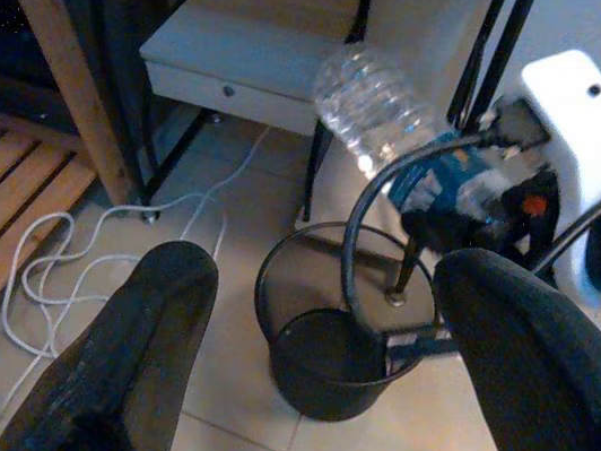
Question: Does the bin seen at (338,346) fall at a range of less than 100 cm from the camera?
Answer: Yep

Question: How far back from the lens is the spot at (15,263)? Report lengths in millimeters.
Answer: About 763 mm

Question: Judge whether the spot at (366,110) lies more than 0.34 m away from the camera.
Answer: Nope

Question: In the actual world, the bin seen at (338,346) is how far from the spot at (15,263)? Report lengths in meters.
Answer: About 0.577 m

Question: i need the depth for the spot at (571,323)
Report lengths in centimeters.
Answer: About 6.8 cm

